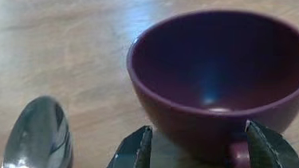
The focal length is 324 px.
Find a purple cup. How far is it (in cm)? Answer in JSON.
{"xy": [222, 82], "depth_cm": 21.2}
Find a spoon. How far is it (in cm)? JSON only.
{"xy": [33, 162], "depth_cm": 18.6}
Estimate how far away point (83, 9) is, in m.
0.381
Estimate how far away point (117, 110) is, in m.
0.235
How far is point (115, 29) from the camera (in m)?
0.335
